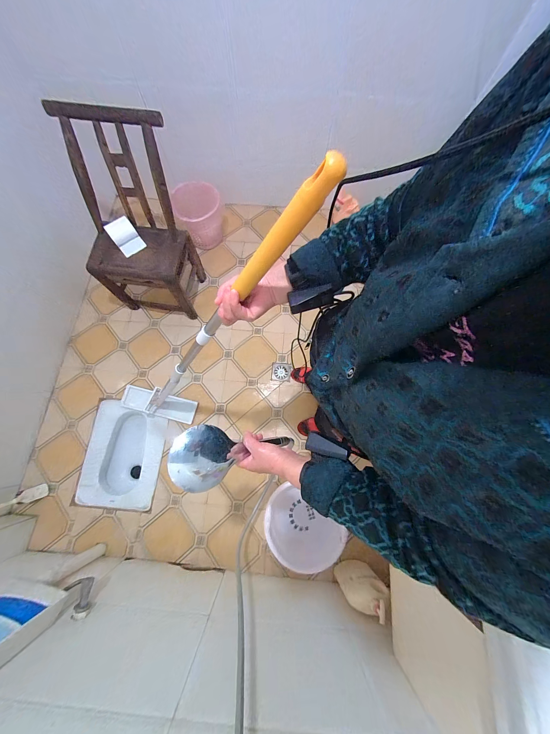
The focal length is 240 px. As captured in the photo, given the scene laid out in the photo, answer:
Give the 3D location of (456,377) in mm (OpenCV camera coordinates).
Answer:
(131, 8, 175)

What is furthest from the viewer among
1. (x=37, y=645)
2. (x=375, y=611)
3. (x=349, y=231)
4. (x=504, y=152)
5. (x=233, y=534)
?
(x=233, y=534)

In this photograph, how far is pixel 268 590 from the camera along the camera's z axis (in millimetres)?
911

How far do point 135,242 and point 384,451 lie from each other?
1.327 meters

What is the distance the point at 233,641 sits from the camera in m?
0.680

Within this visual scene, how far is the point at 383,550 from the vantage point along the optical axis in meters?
0.286

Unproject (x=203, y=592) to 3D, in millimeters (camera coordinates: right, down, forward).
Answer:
(-261, 820, 882)

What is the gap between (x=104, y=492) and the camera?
1153 millimetres

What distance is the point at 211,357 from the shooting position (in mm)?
1331

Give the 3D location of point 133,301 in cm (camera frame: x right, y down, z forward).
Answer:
(-79.1, -36.7, 135.6)

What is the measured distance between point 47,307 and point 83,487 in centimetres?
93.7

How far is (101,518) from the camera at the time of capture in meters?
1.108

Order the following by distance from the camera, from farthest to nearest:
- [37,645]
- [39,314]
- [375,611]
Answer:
[39,314]
[375,611]
[37,645]

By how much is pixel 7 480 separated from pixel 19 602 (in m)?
0.709

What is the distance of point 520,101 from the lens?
160mm

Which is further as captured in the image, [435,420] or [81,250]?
[81,250]

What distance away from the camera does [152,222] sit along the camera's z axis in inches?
44.07

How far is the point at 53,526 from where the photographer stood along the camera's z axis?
3.601 feet

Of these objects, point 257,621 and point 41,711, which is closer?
point 41,711

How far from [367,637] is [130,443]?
1.278m

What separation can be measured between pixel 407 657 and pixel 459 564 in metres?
0.763

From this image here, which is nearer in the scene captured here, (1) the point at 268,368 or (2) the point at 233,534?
(2) the point at 233,534

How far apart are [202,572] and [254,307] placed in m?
1.149
